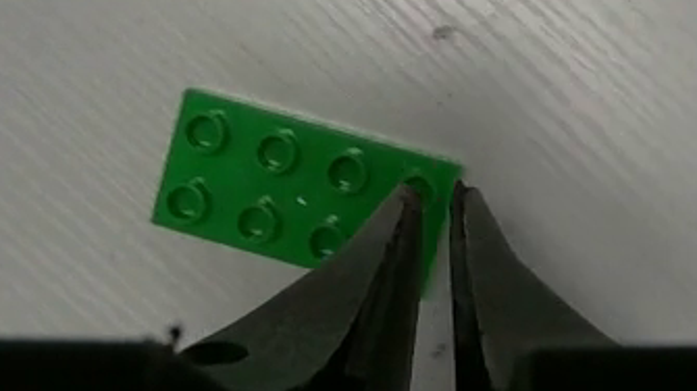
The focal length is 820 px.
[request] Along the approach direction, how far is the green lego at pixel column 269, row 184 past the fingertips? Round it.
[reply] 2 cm
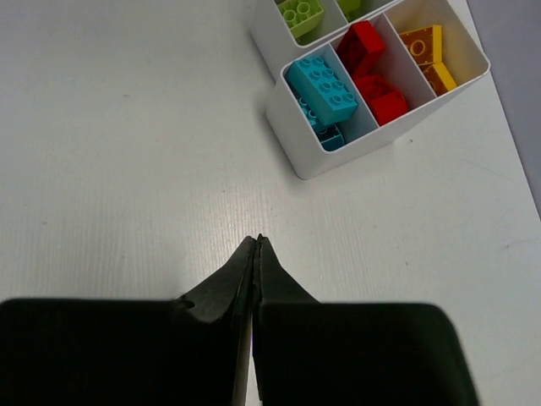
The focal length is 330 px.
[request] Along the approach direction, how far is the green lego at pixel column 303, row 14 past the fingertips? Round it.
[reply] 28 cm
